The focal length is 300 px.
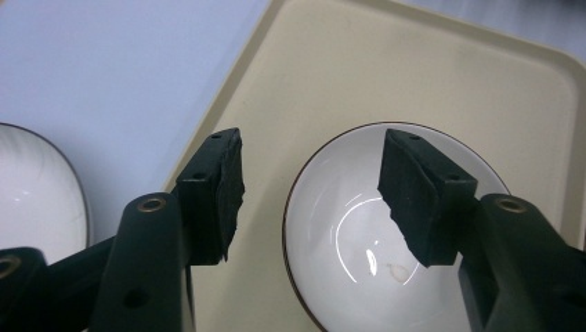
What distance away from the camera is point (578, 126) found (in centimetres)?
22.3

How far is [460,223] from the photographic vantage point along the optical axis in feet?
0.26

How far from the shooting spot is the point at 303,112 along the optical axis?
232 millimetres

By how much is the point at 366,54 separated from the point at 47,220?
0.27 meters

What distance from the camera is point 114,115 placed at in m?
0.23

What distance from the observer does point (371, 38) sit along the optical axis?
0.25 meters

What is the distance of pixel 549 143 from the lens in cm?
22.2

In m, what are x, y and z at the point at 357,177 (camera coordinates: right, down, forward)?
(0.039, 0.007, 0.179)

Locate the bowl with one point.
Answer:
(360, 235)

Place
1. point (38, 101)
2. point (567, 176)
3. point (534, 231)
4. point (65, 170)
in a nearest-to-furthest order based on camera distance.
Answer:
point (534, 231), point (65, 170), point (567, 176), point (38, 101)

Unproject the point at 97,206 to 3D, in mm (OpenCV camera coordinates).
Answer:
(-138, 29, 211)

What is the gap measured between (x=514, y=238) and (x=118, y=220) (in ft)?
0.73

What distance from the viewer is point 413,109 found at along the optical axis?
0.23m

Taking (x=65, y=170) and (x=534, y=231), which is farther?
(x=65, y=170)

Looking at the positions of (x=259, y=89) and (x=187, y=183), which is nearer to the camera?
(x=187, y=183)

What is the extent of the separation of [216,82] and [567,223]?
0.27 metres

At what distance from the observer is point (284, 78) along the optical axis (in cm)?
24.1

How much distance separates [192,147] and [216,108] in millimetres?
34
